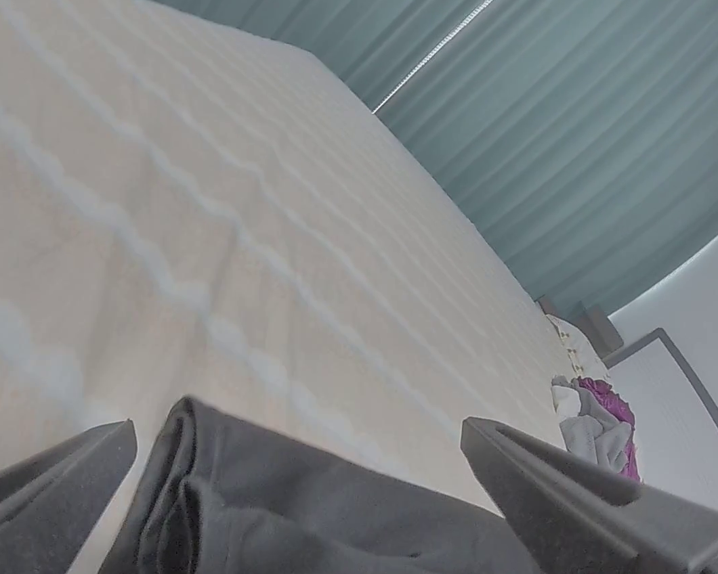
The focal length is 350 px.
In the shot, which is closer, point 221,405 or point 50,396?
point 50,396

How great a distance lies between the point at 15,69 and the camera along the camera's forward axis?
131 millimetres

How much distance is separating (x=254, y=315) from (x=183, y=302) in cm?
4.5

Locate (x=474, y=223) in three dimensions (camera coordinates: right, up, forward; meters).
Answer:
(0.561, 0.297, 1.665)

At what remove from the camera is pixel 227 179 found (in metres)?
0.250

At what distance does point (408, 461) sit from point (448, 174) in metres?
1.523

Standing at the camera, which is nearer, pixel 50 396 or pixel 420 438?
pixel 50 396

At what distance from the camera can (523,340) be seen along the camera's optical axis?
31.19 inches

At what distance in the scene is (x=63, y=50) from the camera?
17.4cm

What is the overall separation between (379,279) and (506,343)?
0.393 meters

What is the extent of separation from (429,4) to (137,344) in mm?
1679

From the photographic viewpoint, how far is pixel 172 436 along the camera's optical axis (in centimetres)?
12.0

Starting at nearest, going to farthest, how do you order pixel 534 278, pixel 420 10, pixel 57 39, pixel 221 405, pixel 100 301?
1. pixel 100 301
2. pixel 221 405
3. pixel 57 39
4. pixel 420 10
5. pixel 534 278

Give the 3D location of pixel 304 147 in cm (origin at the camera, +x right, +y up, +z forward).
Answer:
(-6.6, 17.7, 42.0)

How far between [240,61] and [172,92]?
0.836 feet

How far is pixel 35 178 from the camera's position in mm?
121

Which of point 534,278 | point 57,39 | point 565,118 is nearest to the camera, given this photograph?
point 57,39

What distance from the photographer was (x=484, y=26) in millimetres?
1244

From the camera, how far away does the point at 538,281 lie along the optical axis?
1791 mm

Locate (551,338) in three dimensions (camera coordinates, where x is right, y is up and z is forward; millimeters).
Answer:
(711, -193, 1237)

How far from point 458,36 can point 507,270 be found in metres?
0.994

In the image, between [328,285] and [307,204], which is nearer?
[328,285]

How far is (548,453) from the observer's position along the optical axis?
0.244 ft
